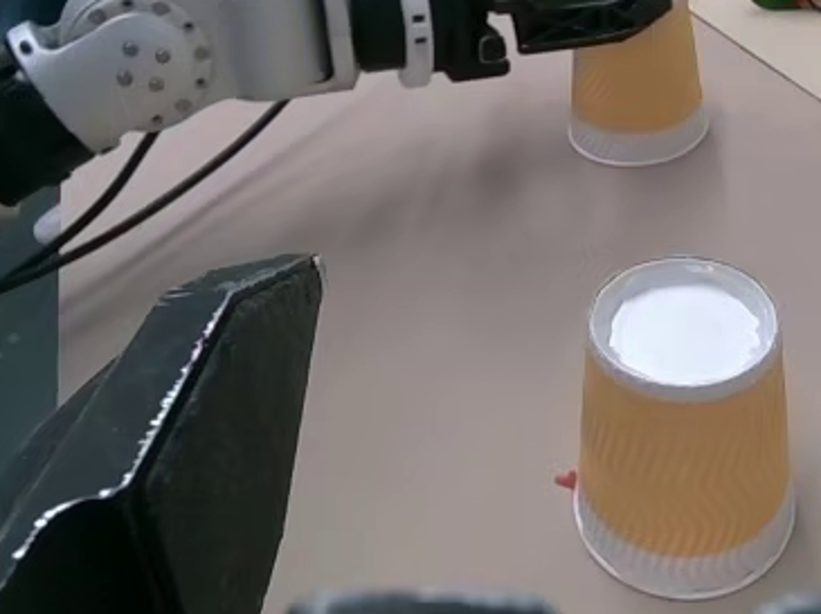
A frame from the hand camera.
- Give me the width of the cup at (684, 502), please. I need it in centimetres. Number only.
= 5.7
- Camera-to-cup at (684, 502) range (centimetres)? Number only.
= 24.5
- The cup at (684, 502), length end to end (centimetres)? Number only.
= 10.0
